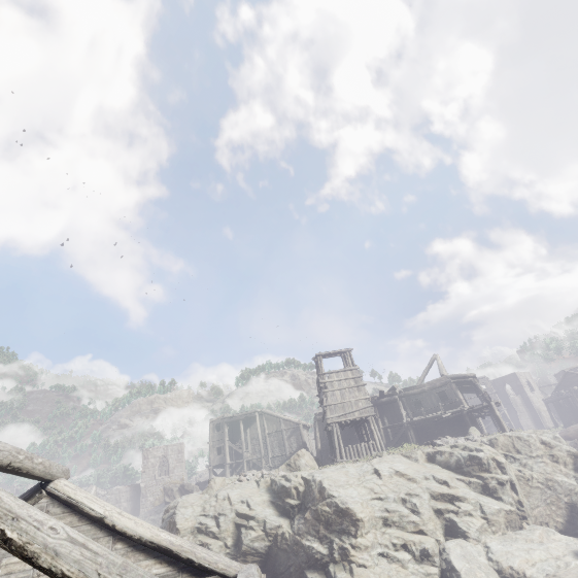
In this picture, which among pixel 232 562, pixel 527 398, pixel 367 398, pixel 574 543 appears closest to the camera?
pixel 232 562

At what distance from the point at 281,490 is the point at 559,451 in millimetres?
15988

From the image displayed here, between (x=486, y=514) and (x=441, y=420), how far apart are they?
1382cm

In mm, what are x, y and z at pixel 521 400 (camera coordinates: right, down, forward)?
(47757, 23386, 67365)

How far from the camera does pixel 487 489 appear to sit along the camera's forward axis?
16799mm

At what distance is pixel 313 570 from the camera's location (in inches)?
538

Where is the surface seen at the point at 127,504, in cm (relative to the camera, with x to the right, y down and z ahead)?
(-2349, 3172, 4814)

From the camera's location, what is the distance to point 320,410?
36639mm

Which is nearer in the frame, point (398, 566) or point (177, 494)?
point (398, 566)

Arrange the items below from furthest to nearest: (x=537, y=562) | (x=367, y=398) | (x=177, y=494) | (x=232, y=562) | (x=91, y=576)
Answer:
(x=177, y=494) → (x=367, y=398) → (x=537, y=562) → (x=232, y=562) → (x=91, y=576)

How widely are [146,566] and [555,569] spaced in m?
14.0

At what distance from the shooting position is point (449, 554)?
13280 millimetres

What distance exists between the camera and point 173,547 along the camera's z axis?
24.3 feet

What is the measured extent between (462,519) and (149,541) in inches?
557

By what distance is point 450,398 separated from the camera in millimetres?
30008

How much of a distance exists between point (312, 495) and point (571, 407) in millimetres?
57323

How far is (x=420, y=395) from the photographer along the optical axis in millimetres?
31473

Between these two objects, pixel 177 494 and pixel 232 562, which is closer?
pixel 232 562

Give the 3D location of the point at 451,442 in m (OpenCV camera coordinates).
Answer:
(10.50, 10.07, 21.20)

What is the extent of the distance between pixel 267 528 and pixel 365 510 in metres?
4.69

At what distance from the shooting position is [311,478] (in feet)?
53.3

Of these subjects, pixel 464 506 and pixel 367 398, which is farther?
pixel 367 398

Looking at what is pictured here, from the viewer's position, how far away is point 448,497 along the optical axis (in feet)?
51.1
